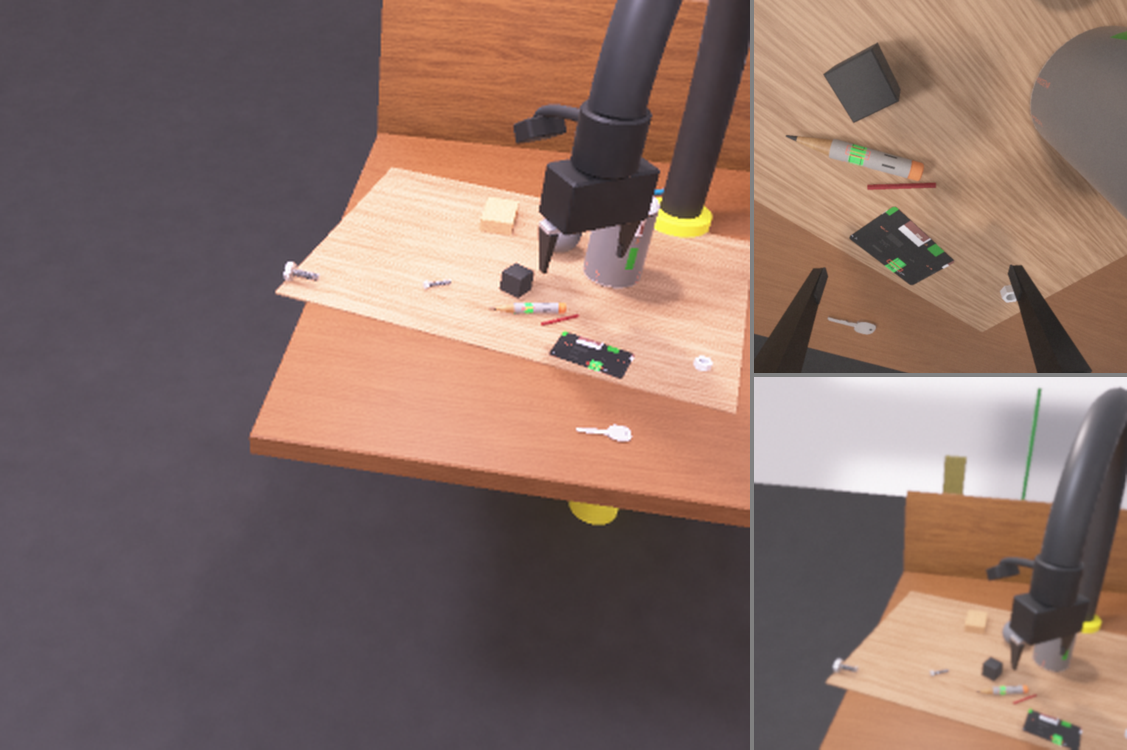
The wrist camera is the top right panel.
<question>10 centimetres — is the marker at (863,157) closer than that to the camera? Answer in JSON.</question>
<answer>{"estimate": false}</answer>
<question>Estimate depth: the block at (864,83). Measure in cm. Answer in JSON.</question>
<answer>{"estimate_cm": 14.1}</answer>
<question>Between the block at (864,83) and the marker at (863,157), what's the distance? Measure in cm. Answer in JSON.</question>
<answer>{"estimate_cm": 5.4}</answer>
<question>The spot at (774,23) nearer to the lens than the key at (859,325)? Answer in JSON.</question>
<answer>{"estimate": true}</answer>
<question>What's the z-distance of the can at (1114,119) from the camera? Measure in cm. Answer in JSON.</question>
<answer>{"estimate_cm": 10.9}</answer>
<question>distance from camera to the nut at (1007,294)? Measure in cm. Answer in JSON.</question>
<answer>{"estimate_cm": 28.2}</answer>
